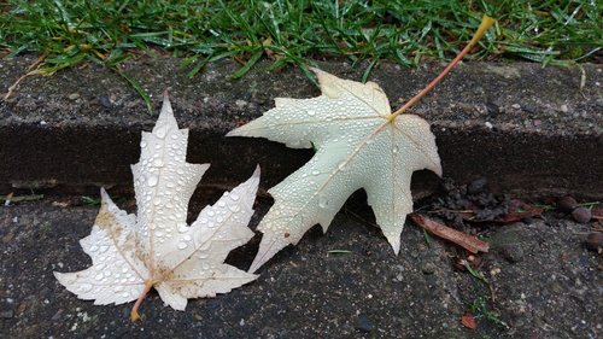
**I want the one farther from the camera, the surface at (74, 13) or the surface at (232, 240).**
the surface at (74, 13)

**Guess how far the maple leaf at pixel (165, 231) is from the lens. (Unit: cm) Round it. Don't use digits.**
forty-three centimetres

**What's the z-distance of the small twig at pixel (29, 72) from the camera? (Unit: cm) Round it. Don't use digits.**
forty-eight centimetres

**The surface at (28, 63) — depth? (Unit: cm) Round it. Don't use digits.**
forty-nine centimetres

**Report the depth value at the surface at (315, 136). (Unit: cm) Round it. Don't use digits.**
forty-four centimetres

**If you stretched a string from the small twig at pixel (29, 72) straight to the maple leaf at pixel (165, 231), how long would it be? (Unit: cm) Round it. Don't use digits.**
twelve centimetres

